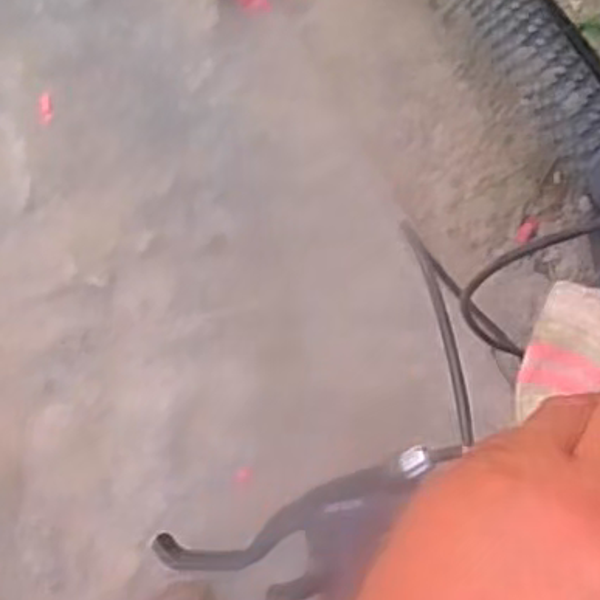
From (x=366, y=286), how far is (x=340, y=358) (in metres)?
0.091

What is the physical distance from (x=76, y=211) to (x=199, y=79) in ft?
0.713

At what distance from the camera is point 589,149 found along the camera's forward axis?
61.3cm

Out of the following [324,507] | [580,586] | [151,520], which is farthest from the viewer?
[151,520]

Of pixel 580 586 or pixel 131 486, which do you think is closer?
pixel 580 586

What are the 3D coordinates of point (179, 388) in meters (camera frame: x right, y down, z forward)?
(-0.143, 0.104, 1.072)

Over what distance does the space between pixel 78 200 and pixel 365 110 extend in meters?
0.361

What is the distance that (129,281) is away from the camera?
3.513 feet

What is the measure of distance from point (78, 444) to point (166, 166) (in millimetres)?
345

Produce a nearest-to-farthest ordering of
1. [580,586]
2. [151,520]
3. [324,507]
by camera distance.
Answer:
1. [580,586]
2. [324,507]
3. [151,520]

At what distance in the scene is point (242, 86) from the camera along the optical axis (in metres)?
1.084

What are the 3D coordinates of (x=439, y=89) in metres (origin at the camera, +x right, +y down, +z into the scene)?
(0.167, -0.253, 1.082)

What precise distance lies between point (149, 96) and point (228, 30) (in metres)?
0.126

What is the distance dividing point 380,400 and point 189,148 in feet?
1.234

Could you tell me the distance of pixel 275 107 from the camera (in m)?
1.081

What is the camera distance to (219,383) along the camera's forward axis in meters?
1.073

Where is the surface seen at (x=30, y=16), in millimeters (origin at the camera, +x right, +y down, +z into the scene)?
(-330, -348, 1084)

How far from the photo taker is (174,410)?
1.071 meters

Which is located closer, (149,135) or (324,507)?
(324,507)

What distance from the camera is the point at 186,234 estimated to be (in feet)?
3.510

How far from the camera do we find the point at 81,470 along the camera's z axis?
106.0cm

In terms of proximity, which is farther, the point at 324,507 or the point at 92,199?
the point at 92,199

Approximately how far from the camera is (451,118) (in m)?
1.080
